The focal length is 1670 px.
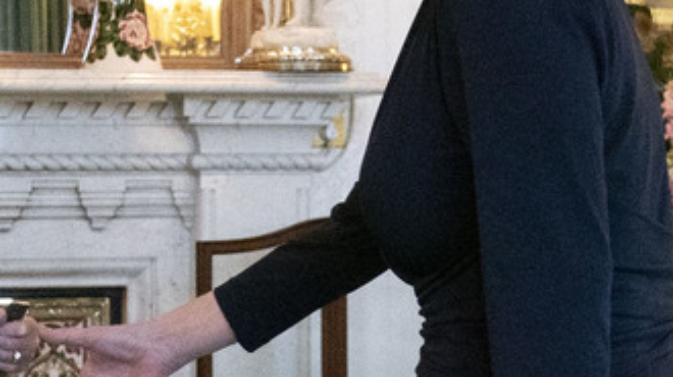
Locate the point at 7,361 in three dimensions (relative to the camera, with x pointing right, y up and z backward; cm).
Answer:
(-48, -25, -243)

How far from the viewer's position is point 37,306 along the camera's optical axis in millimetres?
4134

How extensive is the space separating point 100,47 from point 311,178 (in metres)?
0.65

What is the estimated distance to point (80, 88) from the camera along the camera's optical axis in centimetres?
381

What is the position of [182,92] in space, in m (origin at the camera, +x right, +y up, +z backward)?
(-0.37, 0.23, -3.95)

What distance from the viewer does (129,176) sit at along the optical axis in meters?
4.09

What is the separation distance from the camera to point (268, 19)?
408 cm

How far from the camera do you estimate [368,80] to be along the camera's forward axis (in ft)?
13.4

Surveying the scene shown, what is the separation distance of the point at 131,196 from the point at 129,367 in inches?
77.4

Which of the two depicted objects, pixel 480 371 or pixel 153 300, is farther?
pixel 153 300

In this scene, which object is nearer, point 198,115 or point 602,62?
point 602,62

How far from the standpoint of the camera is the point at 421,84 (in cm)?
153

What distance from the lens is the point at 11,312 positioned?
2371mm

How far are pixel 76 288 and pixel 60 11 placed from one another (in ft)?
2.27

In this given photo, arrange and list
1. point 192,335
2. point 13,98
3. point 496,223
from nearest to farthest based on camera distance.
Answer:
point 496,223 → point 192,335 → point 13,98

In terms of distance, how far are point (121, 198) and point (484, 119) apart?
274 centimetres

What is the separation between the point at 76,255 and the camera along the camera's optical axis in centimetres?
410

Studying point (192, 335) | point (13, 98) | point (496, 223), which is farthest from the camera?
point (13, 98)

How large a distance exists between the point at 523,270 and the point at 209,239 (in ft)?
8.94

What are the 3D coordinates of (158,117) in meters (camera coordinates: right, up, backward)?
(-0.44, 0.18, -4.09)

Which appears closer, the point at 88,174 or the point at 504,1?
the point at 504,1

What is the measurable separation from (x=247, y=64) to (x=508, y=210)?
2661 mm

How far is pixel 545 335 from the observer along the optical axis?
142 centimetres
